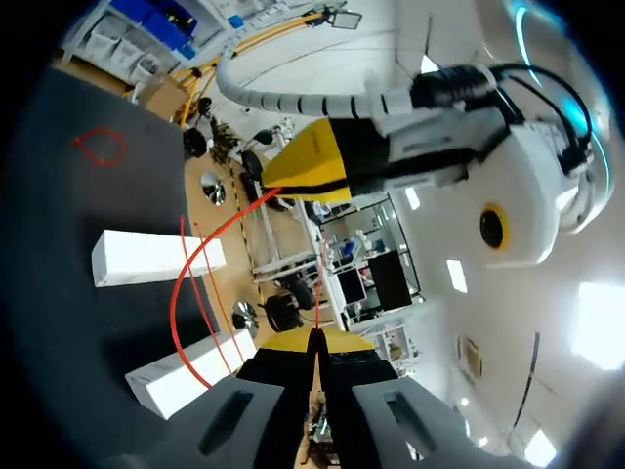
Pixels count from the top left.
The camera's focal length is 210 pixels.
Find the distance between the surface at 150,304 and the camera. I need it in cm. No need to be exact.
around 29 centimeters
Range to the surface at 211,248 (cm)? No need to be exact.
around 40 centimeters
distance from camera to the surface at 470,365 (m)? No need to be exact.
around 2.66 meters
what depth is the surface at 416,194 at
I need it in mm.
around 4068 millimeters
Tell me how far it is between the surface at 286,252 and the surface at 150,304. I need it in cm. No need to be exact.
around 299 centimeters
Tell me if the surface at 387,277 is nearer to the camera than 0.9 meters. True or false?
false
